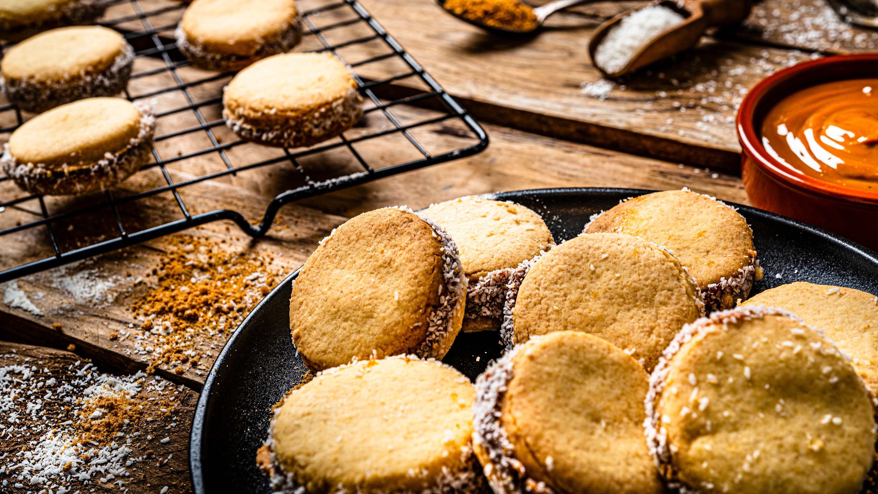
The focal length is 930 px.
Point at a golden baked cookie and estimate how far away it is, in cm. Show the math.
Pixel: (605, 295)
Endpoints: (517, 295), (695, 295)
Apparent size = 695 - 517 = 178 px
True size ≈ 5.4 cm
Depth = focal length * true size / apparent size = 930 * 5.4 / 178 = 28.2 cm
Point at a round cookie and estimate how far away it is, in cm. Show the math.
Pixel: (376, 430)
Endpoints: (261, 447), (470, 422)
Apparent size = sqrt((470 - 261)^2 + (447 - 422)^2) = 210 px
True size ≈ 5.9 cm
Depth = focal length * true size / apparent size = 930 * 5.9 / 210 = 26.1 cm
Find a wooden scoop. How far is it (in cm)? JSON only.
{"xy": [684, 32], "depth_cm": 44.8}
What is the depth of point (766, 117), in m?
0.37
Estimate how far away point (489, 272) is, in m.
0.30
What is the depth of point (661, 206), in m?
0.32
